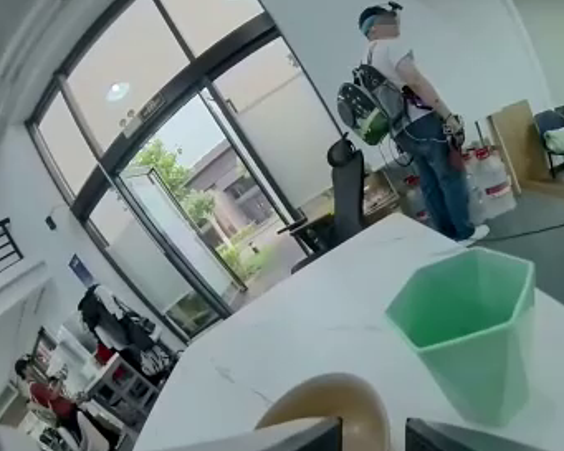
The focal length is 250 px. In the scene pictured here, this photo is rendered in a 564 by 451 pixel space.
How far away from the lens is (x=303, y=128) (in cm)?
280.3

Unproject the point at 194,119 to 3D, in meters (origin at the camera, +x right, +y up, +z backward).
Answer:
(-1.081, 1.273, -3.183)

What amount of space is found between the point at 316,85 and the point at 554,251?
2.57m

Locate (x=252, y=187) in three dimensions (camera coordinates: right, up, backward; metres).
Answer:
(-0.377, 0.478, -3.390)

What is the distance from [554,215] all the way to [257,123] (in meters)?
2.92

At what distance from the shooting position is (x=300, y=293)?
1.588ft

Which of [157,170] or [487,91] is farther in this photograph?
[157,170]

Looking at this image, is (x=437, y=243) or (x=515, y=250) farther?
(x=515, y=250)

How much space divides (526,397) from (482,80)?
9.972 ft

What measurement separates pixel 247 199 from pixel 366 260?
315.3 centimetres

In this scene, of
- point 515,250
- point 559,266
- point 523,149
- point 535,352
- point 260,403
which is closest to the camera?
point 535,352

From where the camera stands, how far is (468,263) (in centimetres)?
10.5

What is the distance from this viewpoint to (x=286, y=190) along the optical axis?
299.1cm

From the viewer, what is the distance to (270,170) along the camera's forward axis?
2982mm

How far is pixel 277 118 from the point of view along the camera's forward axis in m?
2.85

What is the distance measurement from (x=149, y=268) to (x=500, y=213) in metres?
4.18

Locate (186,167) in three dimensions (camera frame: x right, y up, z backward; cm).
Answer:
(-127.6, 78.1, -356.0)

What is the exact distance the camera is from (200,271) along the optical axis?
140.99 inches

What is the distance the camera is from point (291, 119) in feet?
9.23

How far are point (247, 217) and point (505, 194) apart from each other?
3.02m

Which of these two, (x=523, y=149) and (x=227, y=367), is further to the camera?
(x=523, y=149)

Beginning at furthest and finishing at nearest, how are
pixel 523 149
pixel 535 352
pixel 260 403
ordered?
pixel 523 149
pixel 260 403
pixel 535 352

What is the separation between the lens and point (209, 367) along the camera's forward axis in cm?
46.4
